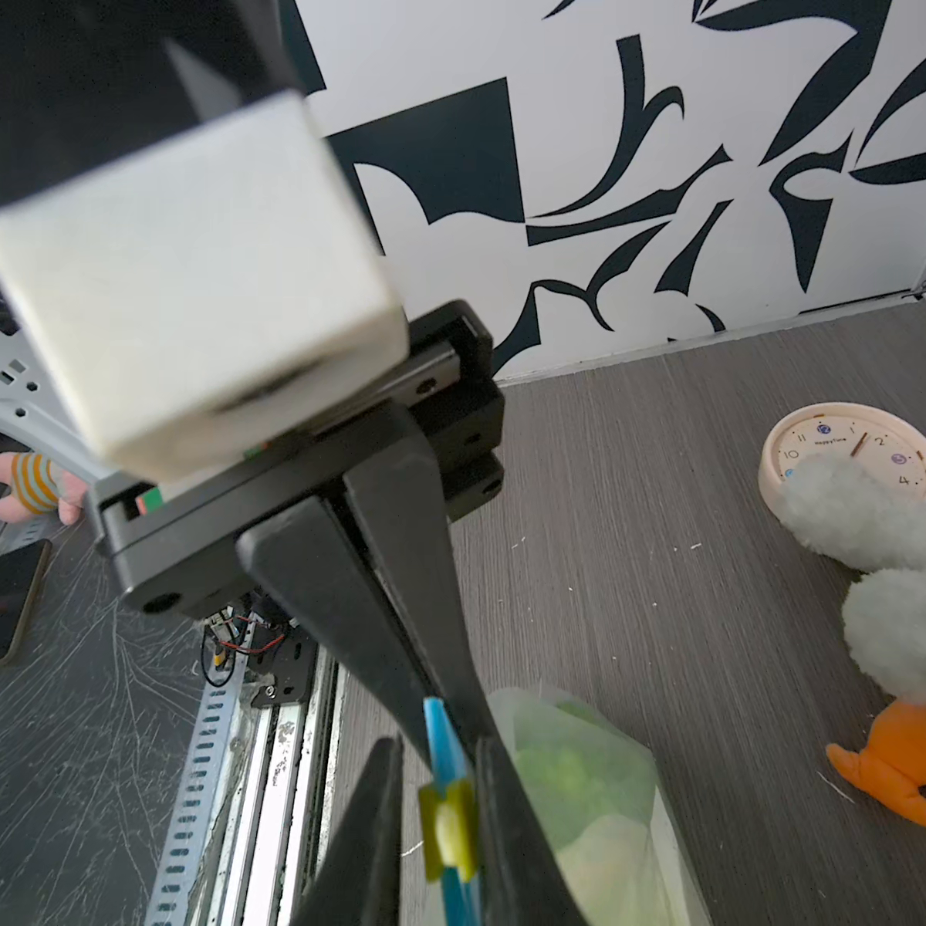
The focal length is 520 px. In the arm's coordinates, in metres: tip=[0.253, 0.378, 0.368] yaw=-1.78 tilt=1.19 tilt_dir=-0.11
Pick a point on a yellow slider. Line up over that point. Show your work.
Yellow slider: at (449, 826)
Spot straight below the gripper: (574, 903)
Offset right in the picture: about -0.002 m
Offset up in the picture: about -0.010 m, ignoring height (the point only appears above the landing spot because of the viewpoint)
Picture right, in the arm's axes = (cos(yaw), sin(yaw)) = (cos(-1.78), sin(-1.78)) = (-0.208, -0.978)
Picture up, in the arm's axes = (-sin(yaw), cos(yaw)) = (0.978, -0.208)
Move = offset right * picture right + offset up * picture up = -0.002 * (-0.208, -0.978) + (-0.010) * (0.978, -0.208) = (-0.009, 0.004) m
Goal = tip + move = (0.253, 0.378) + (-0.009, 0.004) = (0.244, 0.382) m
Length of the move = sqrt((-0.009)^2 + 0.004^2) = 0.010 m
Lined up to begin with (within 0.02 m)? 0.010 < 0.02, so yes
